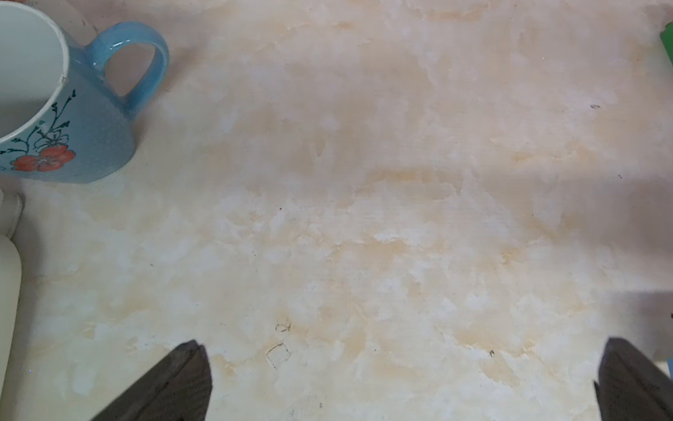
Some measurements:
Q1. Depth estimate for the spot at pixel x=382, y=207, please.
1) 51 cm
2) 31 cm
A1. 2)

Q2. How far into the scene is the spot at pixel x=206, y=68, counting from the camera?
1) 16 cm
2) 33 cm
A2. 2)

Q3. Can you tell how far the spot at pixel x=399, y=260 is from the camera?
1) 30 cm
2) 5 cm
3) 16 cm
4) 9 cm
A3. 1)

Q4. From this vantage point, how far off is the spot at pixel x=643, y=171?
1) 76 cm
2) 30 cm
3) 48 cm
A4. 2)

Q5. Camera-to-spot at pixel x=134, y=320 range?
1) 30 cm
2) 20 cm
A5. 1)

